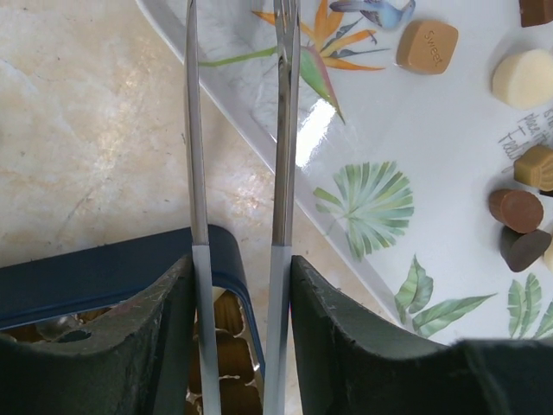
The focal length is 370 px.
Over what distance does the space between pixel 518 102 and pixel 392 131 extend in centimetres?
6.7

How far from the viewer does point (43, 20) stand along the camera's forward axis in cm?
17.4

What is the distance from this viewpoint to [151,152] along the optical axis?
21.1 centimetres

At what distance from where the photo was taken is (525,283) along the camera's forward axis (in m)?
0.307

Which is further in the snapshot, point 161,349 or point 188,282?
point 188,282

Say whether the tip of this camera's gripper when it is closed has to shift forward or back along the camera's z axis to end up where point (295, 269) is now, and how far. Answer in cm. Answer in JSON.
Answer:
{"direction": "back", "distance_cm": 2.3}

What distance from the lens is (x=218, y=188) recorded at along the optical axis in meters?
0.229

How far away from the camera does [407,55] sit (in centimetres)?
20.1

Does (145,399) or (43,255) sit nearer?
(145,399)

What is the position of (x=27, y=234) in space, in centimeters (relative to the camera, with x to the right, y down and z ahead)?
(-15.2, 1.7, 21.7)

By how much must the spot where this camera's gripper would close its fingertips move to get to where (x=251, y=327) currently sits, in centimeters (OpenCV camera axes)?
(-0.1, 4.5, 5.7)

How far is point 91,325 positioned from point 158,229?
15.9 centimetres

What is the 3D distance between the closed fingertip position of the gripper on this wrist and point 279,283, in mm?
25

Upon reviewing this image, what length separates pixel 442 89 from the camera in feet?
0.726

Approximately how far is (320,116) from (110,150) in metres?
0.121

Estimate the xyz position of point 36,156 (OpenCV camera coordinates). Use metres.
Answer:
(-0.134, -0.028, 0.200)

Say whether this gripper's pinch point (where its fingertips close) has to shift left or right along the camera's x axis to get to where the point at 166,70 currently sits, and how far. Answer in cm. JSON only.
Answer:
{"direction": "left", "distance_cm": 4.6}

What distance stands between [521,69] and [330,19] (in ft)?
0.348

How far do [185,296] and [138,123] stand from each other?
13.2 centimetres

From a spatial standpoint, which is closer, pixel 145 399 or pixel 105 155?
pixel 145 399

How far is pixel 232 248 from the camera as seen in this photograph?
0.225 m

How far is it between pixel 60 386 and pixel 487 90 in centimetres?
25.4

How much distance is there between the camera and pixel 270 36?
19.3 cm

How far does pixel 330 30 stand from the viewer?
0.197 m

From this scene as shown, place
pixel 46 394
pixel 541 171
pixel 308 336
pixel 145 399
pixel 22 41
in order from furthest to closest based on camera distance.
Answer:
pixel 541 171 > pixel 22 41 > pixel 308 336 > pixel 145 399 > pixel 46 394

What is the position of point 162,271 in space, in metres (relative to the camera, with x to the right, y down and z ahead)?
(-0.061, 0.034, 0.195)

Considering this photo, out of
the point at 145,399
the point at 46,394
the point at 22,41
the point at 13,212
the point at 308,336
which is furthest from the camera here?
the point at 13,212
